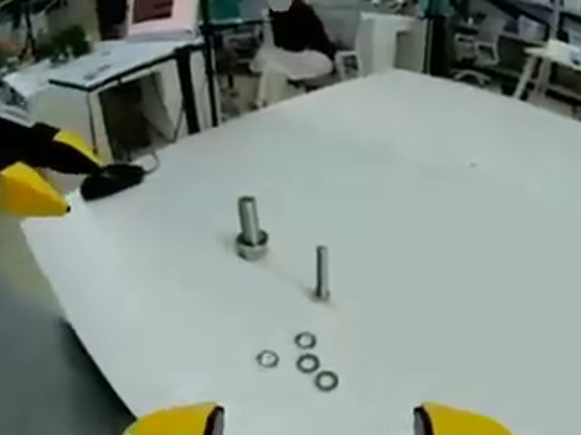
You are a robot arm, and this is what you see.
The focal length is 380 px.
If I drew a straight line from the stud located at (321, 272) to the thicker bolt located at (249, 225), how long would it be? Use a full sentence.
The distance separating the stud located at (321, 272) and the thicker bolt located at (249, 225) is roughly 10.0 cm.
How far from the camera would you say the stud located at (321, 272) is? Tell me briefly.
The depth of the stud located at (321, 272) is 33.6 cm.
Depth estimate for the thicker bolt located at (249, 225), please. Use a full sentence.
In this image, the depth of the thicker bolt located at (249, 225) is roughly 39.5 cm.
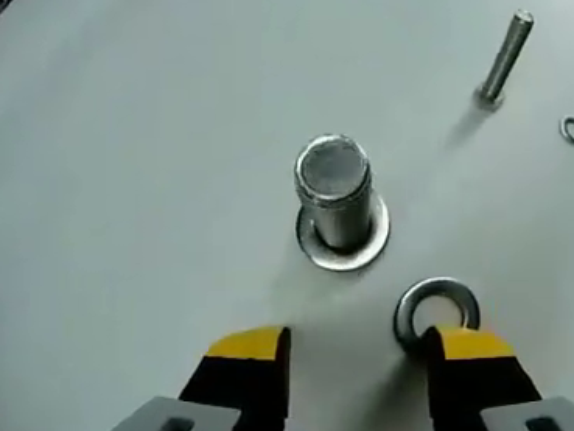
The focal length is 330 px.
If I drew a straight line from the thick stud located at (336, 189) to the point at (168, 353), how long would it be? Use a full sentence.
The distance separating the thick stud located at (336, 189) and the point at (168, 353) is roughly 12.0 cm.
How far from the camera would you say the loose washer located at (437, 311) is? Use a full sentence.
The depth of the loose washer located at (437, 311) is 12.4 cm.
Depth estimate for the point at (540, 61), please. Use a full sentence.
In this image, the depth of the point at (540, 61) is roughly 14.6 cm.
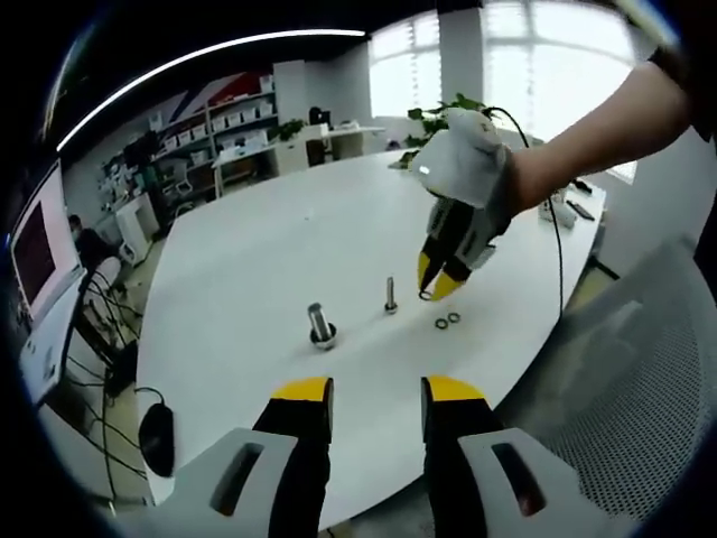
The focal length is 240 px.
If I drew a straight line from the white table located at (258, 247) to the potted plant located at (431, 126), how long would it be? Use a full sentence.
The distance separating the white table located at (258, 247) and the potted plant located at (431, 126) is roughly 84.9 cm.
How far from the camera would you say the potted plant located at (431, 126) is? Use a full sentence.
The depth of the potted plant located at (431, 126) is 85.8 cm.
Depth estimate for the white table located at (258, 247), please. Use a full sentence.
In this image, the depth of the white table located at (258, 247) is roughly 51.0 cm.
